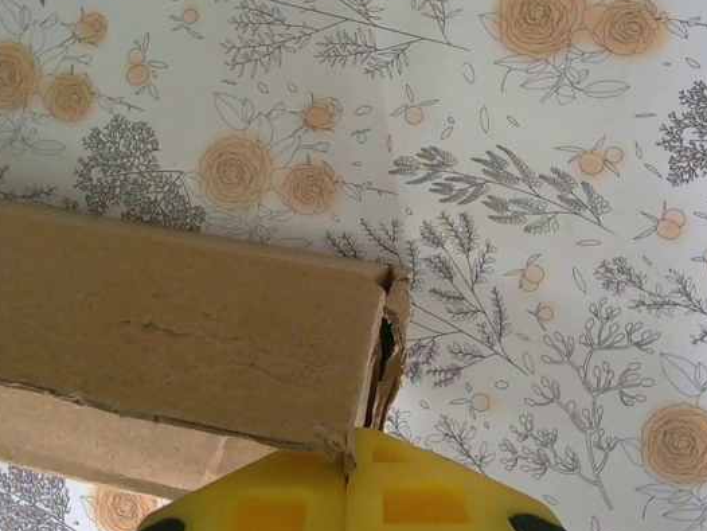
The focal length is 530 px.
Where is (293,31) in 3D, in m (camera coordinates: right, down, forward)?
(-0.031, -0.122, 0.271)

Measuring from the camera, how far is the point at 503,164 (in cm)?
26.1

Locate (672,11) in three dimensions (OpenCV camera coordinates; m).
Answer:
(0.153, -0.121, 0.251)

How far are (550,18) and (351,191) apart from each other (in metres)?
0.13

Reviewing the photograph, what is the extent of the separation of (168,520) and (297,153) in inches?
8.95

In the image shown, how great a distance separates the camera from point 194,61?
27.7 cm

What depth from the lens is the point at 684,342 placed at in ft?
0.84

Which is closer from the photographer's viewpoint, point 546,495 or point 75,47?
point 546,495

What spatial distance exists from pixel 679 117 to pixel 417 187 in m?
0.13

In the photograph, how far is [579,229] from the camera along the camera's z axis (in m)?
0.26

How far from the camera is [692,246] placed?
9.96 inches

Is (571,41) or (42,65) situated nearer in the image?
(571,41)

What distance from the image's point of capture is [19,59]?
28.8 centimetres

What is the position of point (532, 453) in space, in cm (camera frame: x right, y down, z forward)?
(8.9, 9.4, 26.4)

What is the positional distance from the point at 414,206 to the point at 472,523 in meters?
0.21

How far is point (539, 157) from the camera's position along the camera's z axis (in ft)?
0.85

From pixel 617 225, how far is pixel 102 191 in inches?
10.60

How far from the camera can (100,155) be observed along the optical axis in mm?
284

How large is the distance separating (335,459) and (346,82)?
225 millimetres

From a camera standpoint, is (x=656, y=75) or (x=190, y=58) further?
(x=190, y=58)

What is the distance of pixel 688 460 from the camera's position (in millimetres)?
256
